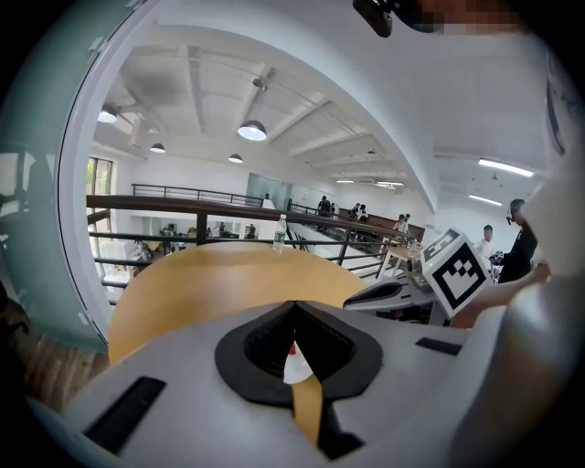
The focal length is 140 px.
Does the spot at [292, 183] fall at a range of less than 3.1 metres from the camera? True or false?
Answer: false
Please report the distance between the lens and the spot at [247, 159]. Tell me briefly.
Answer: The camera is 5.53 metres from the spot at [247, 159].
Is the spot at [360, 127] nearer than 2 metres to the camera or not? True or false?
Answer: false
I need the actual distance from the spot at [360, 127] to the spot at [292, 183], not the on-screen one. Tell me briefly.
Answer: It comes to 4.18 metres.
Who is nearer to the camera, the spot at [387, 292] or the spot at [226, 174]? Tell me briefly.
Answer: The spot at [387, 292], I think.
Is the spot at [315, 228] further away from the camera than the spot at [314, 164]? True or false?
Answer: false
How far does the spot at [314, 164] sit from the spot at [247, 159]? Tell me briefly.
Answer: It comes to 3.15 metres.
